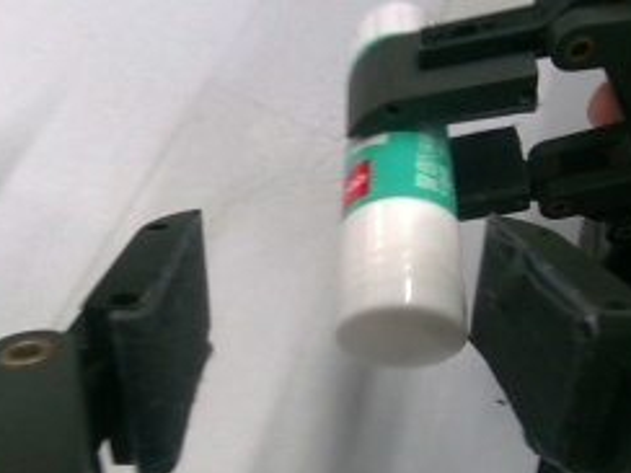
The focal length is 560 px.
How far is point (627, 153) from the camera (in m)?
0.137
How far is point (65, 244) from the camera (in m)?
0.226
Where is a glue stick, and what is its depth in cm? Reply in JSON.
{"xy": [402, 288], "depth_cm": 10.2}
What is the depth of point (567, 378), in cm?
8.1
